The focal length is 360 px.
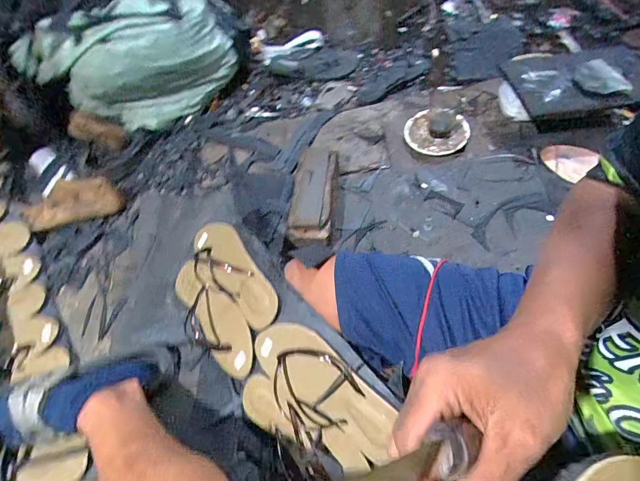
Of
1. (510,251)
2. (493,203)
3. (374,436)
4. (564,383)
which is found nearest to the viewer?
(564,383)

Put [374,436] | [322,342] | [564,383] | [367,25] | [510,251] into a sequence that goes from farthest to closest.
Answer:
1. [367,25]
2. [510,251]
3. [322,342]
4. [374,436]
5. [564,383]

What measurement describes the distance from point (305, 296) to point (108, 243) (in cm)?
50.0

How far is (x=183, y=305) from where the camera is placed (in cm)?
65.1

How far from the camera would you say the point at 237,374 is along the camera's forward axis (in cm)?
56.9

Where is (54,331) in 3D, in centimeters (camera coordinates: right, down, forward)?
(-49.4, 16.8, 67.4)

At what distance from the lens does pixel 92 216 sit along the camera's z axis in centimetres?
77.5

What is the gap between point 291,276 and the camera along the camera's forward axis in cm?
54.7

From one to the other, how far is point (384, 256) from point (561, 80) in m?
0.54

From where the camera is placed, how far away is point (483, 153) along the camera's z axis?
775 millimetres

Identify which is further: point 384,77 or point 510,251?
point 384,77

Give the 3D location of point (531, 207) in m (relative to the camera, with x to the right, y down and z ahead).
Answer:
(0.393, -0.062, 0.674)

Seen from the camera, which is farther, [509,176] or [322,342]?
[509,176]

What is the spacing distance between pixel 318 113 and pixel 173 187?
41.5 cm

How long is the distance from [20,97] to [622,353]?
1.22 metres

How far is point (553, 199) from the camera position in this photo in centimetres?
66.6

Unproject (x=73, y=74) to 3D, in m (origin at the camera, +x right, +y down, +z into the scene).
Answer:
(-0.568, -0.382, 0.836)

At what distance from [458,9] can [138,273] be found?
1.24 meters

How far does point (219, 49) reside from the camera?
895 millimetres

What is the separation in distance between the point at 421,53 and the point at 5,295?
1.16 meters

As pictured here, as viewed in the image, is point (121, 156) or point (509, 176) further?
point (121, 156)

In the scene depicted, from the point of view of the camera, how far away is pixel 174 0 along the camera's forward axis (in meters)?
0.91

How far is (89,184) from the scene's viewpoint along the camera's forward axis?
74.8cm
